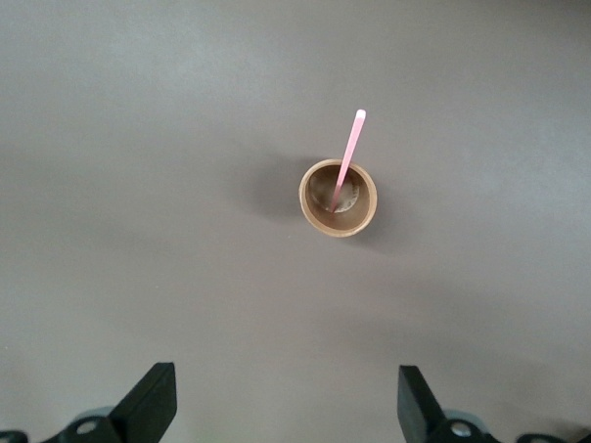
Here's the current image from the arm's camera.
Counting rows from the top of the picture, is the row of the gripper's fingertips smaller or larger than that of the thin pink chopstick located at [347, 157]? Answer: Larger.
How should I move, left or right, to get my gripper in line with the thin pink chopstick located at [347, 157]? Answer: right
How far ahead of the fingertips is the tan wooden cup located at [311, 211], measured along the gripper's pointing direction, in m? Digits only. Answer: 0.260
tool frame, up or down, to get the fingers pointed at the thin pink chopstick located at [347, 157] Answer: up
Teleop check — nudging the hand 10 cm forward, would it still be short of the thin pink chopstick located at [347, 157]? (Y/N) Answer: Y.
